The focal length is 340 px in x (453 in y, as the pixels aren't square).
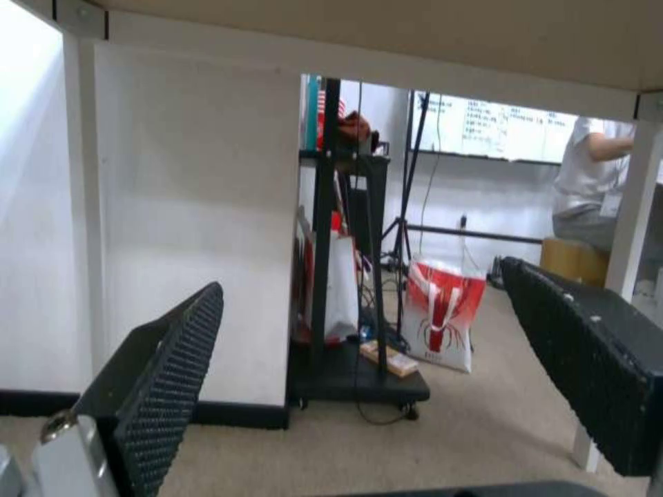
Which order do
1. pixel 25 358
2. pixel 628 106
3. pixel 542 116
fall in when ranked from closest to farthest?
pixel 628 106 → pixel 25 358 → pixel 542 116

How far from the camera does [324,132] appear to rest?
3.005 feet

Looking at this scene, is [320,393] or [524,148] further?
[524,148]

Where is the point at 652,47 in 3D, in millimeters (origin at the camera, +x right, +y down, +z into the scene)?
(506, -247, 522)

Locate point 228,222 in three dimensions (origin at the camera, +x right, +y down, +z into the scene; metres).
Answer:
(-0.244, -0.059, 0.801)

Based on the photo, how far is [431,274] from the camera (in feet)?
4.396

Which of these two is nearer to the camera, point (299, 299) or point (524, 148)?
point (299, 299)

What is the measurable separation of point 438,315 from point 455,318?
61mm

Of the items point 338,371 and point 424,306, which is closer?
point 338,371

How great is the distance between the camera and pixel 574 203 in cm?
181.8

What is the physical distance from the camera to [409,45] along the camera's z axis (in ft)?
2.029

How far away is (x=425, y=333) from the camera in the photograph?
1.328 m

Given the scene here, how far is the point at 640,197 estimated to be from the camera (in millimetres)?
763

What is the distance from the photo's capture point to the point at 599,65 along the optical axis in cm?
60.5

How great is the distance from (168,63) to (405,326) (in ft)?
3.517

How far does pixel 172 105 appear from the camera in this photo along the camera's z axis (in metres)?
0.755

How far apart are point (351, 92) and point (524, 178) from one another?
1.652 m

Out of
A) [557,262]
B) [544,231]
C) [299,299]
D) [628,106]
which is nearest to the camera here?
[628,106]

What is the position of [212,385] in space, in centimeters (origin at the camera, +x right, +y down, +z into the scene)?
(-30.1, 24.7, 84.9)

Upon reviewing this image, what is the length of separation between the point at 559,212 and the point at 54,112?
2238 mm

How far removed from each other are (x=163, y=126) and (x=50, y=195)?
0.288m

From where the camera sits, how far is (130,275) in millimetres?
798

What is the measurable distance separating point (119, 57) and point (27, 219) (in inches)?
13.96
